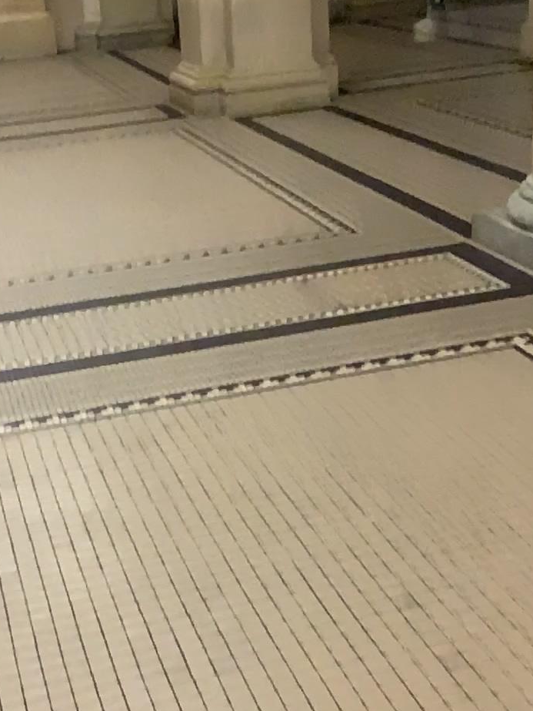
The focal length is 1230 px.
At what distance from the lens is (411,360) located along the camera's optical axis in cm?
373

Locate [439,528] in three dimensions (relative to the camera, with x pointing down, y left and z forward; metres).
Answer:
(0.38, -0.38, 2.76)

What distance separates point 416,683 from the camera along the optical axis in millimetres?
2205

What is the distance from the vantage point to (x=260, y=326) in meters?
4.12

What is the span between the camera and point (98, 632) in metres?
2.42

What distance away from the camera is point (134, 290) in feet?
14.7

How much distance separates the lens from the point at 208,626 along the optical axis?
2423 mm

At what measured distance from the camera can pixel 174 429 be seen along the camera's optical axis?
338cm

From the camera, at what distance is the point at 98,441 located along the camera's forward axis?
11.0ft

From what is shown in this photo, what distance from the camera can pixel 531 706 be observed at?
213cm

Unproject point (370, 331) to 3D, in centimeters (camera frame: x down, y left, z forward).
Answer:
(-7, -33, 398)

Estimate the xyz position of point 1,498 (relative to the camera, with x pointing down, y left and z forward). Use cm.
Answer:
(36, 67, 304)
